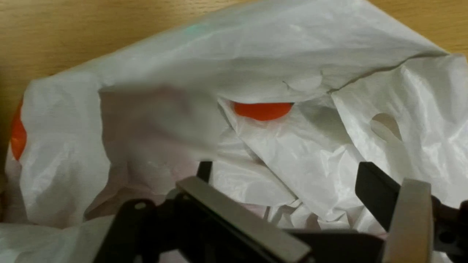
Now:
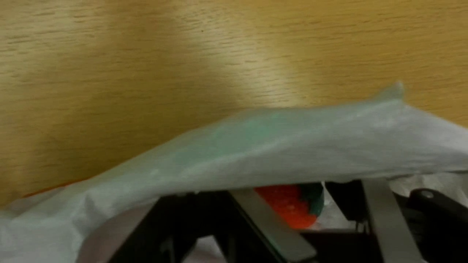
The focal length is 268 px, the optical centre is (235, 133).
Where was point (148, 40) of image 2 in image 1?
out of view
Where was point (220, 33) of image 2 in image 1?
out of view
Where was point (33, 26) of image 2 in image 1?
out of view
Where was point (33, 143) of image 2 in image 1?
[44, 46]
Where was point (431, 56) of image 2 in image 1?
out of view
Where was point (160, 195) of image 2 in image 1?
on the gripper
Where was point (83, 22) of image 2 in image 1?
out of view
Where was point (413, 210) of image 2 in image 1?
on the gripper
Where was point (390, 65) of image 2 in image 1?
out of view
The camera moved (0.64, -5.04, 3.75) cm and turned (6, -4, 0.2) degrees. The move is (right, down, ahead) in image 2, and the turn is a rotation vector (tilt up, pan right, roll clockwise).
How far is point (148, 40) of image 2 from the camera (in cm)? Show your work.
Match in image 1: out of view, so can't triangulate
Estimated depth ~ 18.7 cm
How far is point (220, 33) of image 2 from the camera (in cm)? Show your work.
Match in image 1: out of view, so can't triangulate
Estimated depth ~ 19.1 cm
